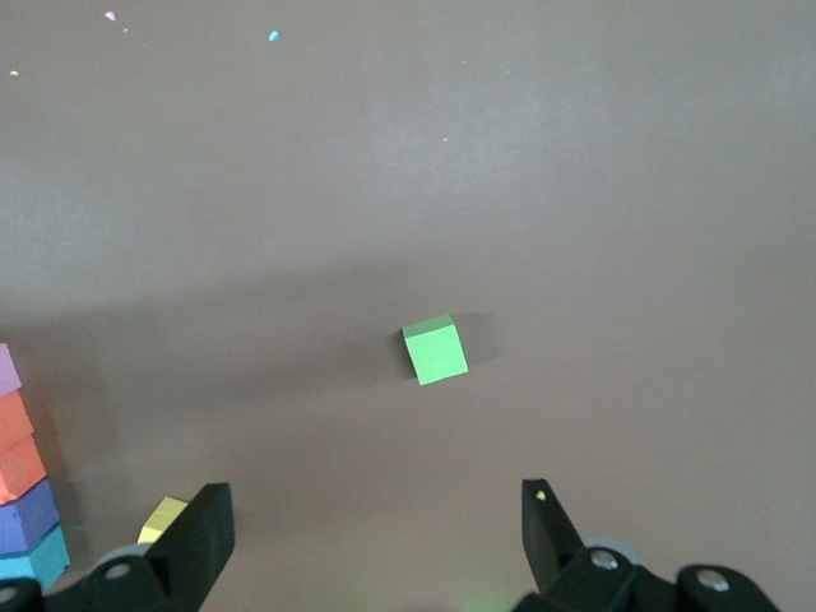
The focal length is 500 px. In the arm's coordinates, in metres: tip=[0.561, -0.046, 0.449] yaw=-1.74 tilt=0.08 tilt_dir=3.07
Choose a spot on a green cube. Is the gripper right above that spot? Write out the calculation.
Green cube: pixel (431, 341)
Going straight down, the gripper lands at: (395, 284)
Error right in the picture ≈ 0.041 m
Error up in the picture ≈ -0.058 m
Picture right, in the arm's axes = (cos(yaw), sin(yaw)) = (cos(-1.74), sin(-1.74)) = (-0.168, -0.986)
Picture up, in the arm's axes = (-sin(yaw), cos(yaw)) = (0.986, -0.168)
Move = error right × picture right + error up × picture up = 0.041 × (-0.168, -0.986) + (-0.058) × (0.986, -0.168) = (-0.064, -0.031) m
Target = tip + move = (0.561, -0.046) + (-0.064, -0.031) = (0.497, -0.077) m
Distance to move = √((-0.064)² + (-0.031)²) = 0.071 m
Lined up (within 0.02 m)? 0.071 ≥ 0.02, so no
